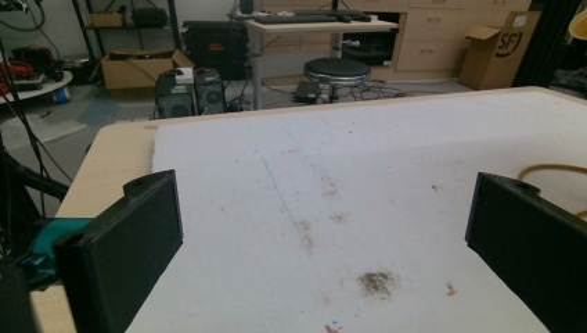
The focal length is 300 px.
Please identify which of pixel <74, 22> and pixel <302, 186> is nearest the camera. pixel <302, 186>
What's the depth to pixel <248, 146>? Use metres. Round it. Digits only. 0.41
What's the depth of pixel <260, 27> in this frame? Use metres. Round it. Digits only. 1.40
